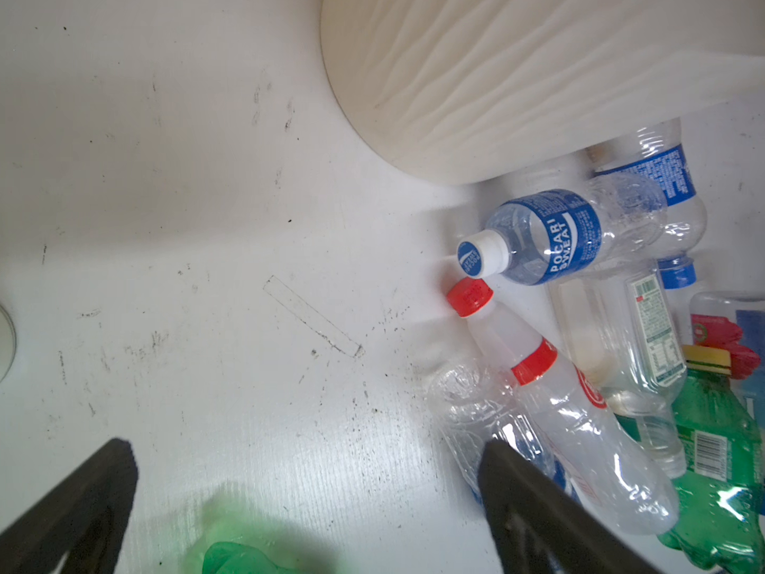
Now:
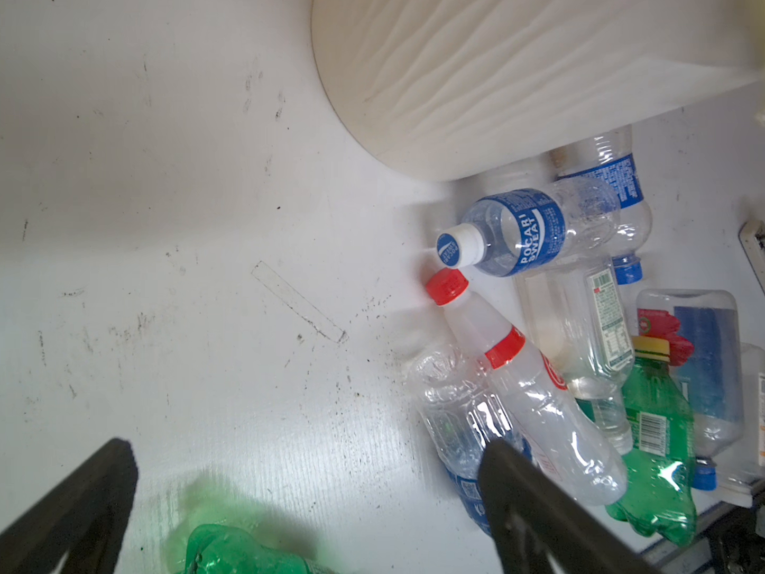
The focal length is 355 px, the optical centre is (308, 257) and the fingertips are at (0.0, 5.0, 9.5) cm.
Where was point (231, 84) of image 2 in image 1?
[239, 98]
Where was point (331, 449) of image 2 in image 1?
[348, 467]
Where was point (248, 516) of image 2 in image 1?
[264, 533]
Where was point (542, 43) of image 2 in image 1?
[558, 42]
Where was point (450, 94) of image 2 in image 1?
[463, 98]
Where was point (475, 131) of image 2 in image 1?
[492, 136]
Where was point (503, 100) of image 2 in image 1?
[520, 102]
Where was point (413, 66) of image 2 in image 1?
[422, 71]
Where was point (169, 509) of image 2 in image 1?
[186, 525]
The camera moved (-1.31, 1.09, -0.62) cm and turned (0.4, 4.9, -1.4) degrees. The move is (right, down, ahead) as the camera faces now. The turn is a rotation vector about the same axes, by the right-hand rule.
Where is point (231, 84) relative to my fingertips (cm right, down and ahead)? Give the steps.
Match in image 1: (239, 98)
Lens distortion: small
With the camera's turn undone = (239, 98) rotated by (-0.4, -4.9, 1.4) degrees = (211, 96)
Shift in x = 211 - 231 = -20 px
Pixels from centre = 211 - 308 = -97 px
Depth = (focal length * move right - pixels from centre * move ahead) / shift = (355 * (-1.31) - (-97) * (-0.62)) / (-20) = (-465.05 - 60.14) / (-20) = -525.19 / (-20) = 26.3 cm
Right of the camera: about -5.7 cm
Down from the camera: about -12.0 cm
Offset = (right, down, depth) - fingertips = (-5.7, -12.0, 26.3) - (0.0, 5.0, 9.5) = (-5.7, -17.0, 16.8) cm
Between the fingers? no
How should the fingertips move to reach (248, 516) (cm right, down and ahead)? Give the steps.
Match in image 1: (264, 533)
Lens distortion: small
With the camera's turn undone = (264, 533) rotated by (-0.4, -4.9, 1.4) degrees = (225, 540)
Shift in y = 540 - 516 = 24 px
Pixels from centre = 540 - 257 = 283 px
Depth = (focal length * move down - pixels from centre * move ahead) / shift = (355 * 1.09 - 283 * (-0.62)) / 24 = (386.95 - (-175.46)) / 24 = 562.41 / 24 = 23.4 cm
Right of the camera: about -4.0 cm
Down from the camera: about 16.0 cm
Offset = (right, down, depth) - fingertips = (-4.0, 16.0, 23.4) - (0.0, 5.0, 9.5) = (-4.0, 11.0, 13.9) cm
Between the fingers? no
